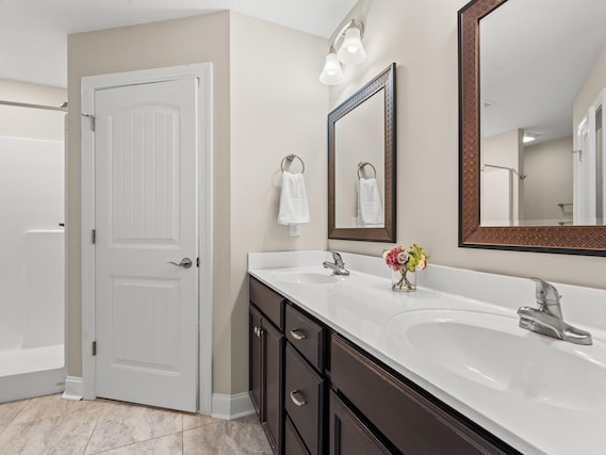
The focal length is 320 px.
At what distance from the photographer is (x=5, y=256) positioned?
107 inches

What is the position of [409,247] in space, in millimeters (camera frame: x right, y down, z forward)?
(480, 91, 1436)

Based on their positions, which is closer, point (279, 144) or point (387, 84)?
point (387, 84)

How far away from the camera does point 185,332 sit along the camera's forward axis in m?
1.97

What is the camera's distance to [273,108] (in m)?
2.07

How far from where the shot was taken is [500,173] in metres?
1.05

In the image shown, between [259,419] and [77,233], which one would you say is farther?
[77,233]

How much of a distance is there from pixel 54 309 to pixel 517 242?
11.1 feet

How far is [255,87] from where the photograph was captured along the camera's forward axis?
6.63ft

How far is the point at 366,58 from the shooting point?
1.78 meters

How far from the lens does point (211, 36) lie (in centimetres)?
198

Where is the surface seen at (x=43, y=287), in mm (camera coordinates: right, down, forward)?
(-2166, 499, 2818)

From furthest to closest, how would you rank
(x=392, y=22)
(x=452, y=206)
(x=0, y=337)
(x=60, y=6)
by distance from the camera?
(x=0, y=337)
(x=60, y=6)
(x=392, y=22)
(x=452, y=206)

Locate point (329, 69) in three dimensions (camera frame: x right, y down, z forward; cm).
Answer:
(16, -92, 190)

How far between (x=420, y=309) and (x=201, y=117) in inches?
64.8

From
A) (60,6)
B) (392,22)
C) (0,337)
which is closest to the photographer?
(392,22)

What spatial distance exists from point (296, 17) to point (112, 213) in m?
1.66

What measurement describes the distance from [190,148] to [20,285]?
2.05 m

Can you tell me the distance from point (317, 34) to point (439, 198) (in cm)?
153

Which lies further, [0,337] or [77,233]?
[0,337]

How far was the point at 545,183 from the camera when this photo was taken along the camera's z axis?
918 millimetres

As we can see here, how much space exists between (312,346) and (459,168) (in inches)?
32.5

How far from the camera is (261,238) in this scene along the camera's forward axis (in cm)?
204
